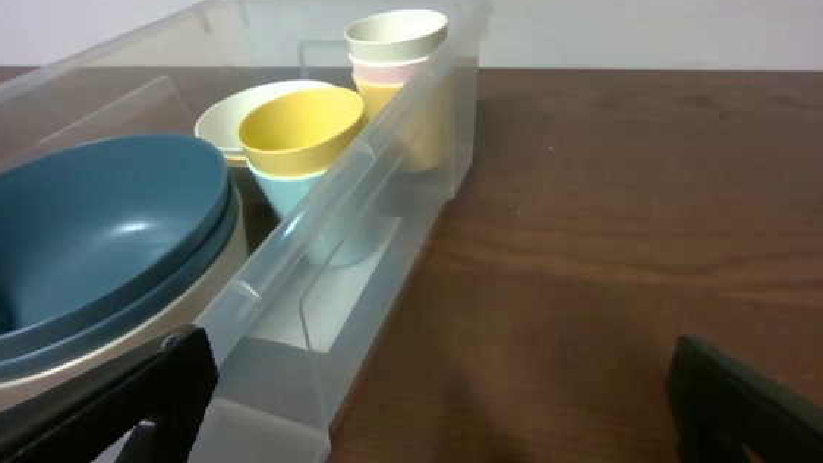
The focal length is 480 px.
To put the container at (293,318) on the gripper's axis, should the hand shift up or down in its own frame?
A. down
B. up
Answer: A. down
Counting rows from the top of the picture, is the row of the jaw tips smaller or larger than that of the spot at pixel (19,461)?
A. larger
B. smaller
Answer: B. smaller
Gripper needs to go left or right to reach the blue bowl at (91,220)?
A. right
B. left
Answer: B. left
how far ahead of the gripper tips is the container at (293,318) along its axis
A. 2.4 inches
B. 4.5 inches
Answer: A. 2.4 inches
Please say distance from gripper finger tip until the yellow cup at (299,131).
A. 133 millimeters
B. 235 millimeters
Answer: B. 235 millimeters
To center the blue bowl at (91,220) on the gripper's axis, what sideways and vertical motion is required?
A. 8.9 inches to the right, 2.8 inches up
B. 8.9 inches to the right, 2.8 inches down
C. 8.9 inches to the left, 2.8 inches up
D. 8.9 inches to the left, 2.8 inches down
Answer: D. 8.9 inches to the left, 2.8 inches down
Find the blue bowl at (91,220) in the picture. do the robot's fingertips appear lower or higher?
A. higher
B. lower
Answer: B. lower
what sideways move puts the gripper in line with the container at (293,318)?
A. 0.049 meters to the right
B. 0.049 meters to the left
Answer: B. 0.049 meters to the left
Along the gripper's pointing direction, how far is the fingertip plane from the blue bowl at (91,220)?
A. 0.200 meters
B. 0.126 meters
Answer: A. 0.200 meters
